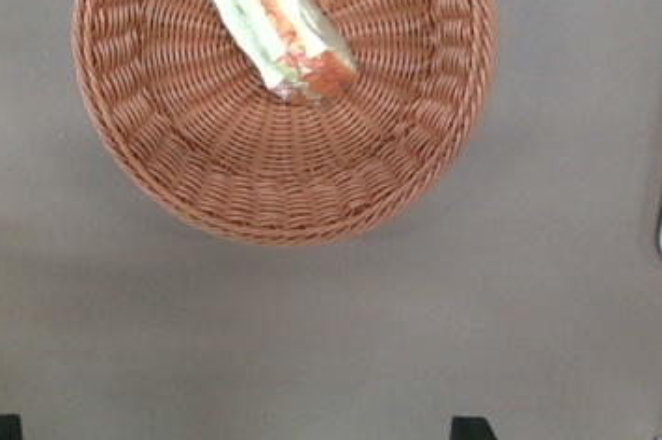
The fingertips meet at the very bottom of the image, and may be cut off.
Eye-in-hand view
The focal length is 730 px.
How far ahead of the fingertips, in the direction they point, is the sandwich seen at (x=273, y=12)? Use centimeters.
About 31 cm.

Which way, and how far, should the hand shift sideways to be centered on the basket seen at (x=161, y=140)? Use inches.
Best guess: 3 in to the left.

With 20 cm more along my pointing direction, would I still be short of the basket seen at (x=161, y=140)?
yes

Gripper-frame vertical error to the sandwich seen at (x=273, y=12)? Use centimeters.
Move 12 cm up.

